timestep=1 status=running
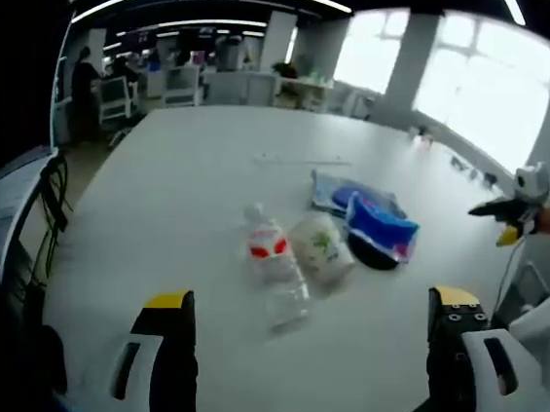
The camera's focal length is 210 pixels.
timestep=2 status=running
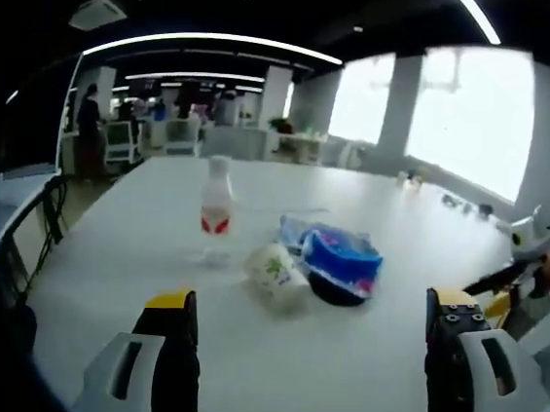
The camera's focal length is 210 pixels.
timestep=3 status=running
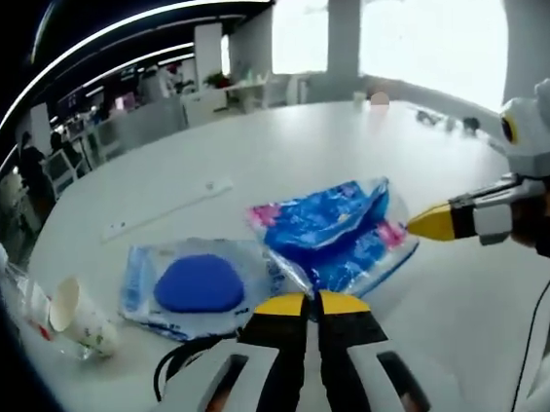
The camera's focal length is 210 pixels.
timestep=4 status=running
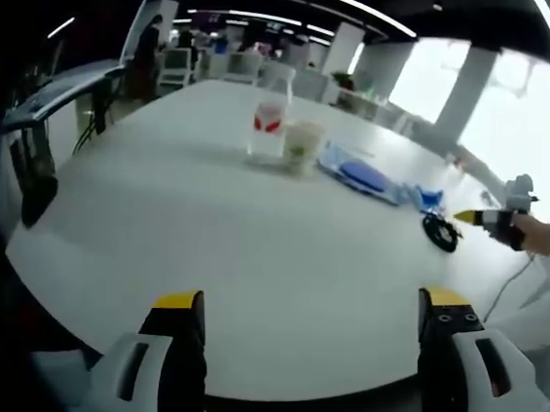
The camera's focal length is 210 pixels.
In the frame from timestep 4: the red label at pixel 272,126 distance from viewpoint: 32.1 centimetres
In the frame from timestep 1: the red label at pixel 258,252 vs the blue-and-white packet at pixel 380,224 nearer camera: the red label
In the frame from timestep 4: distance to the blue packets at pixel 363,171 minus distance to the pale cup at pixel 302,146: 8.8 centimetres
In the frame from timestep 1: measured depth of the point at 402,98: 222.3 centimetres
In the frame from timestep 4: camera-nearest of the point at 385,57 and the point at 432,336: the point at 432,336
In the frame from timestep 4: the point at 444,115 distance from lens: 204.0 centimetres
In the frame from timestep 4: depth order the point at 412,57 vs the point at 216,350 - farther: the point at 412,57
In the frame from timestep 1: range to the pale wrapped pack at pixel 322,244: 25.9 centimetres
